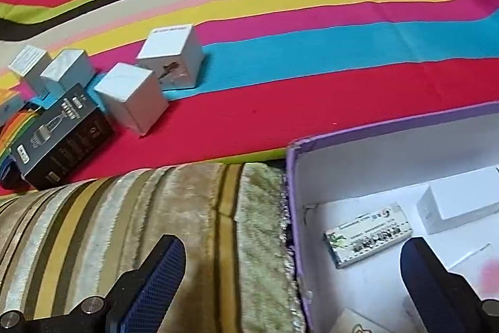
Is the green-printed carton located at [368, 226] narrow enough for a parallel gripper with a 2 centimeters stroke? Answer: nope
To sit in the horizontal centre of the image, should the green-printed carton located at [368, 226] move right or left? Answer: left
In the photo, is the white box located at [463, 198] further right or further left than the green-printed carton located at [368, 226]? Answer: right
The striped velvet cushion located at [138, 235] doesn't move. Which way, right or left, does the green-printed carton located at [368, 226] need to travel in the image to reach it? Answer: left
